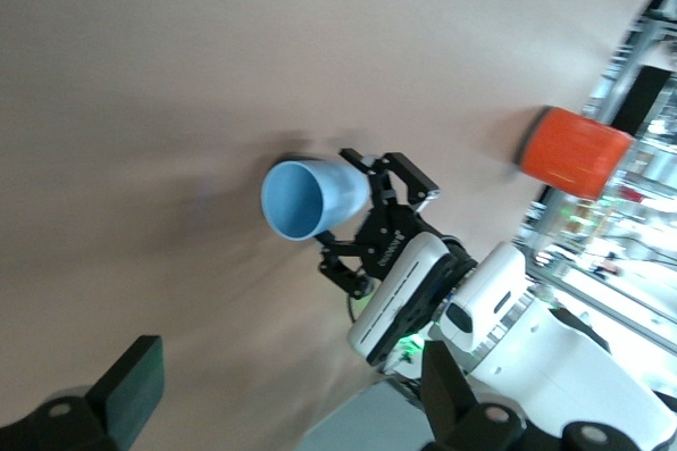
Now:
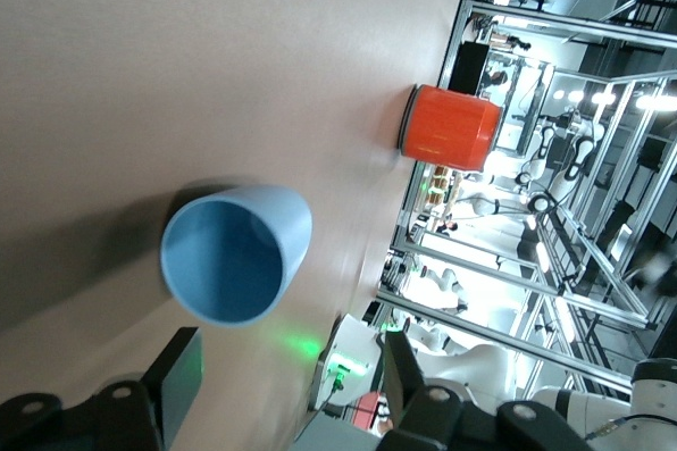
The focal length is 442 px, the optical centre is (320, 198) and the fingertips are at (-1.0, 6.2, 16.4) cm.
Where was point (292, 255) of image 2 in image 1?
[336, 207]
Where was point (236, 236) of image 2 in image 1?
[313, 192]
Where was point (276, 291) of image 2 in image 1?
[316, 224]
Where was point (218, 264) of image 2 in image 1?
[297, 205]
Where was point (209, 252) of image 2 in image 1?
[293, 200]
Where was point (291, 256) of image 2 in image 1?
[334, 207]
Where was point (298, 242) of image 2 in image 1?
[347, 203]
